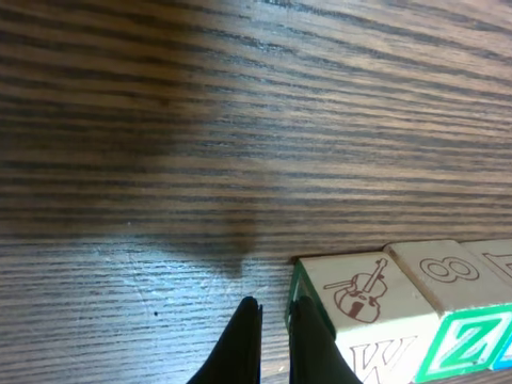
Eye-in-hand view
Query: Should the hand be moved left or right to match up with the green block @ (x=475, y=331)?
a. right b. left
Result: a
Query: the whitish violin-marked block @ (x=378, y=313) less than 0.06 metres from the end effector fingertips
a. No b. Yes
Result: b
